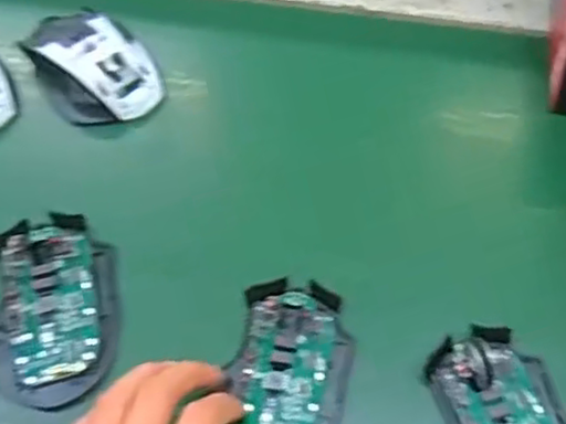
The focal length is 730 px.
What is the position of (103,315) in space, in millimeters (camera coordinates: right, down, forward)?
(-102, 59, 454)

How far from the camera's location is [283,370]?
0.420m

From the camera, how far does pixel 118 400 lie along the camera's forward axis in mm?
369

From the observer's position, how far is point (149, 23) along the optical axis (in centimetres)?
60.6

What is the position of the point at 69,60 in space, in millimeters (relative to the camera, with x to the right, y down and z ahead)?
(-143, -106, 521)

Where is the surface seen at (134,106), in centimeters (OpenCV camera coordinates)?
(-10.2, -7.7, 53.5)

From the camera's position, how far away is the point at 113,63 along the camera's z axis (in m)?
0.535

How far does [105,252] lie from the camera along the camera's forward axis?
1.558 feet

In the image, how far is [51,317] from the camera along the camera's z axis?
17.71 inches

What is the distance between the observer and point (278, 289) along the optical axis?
0.447 m

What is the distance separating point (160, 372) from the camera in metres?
0.382

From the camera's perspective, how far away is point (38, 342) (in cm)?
44.3
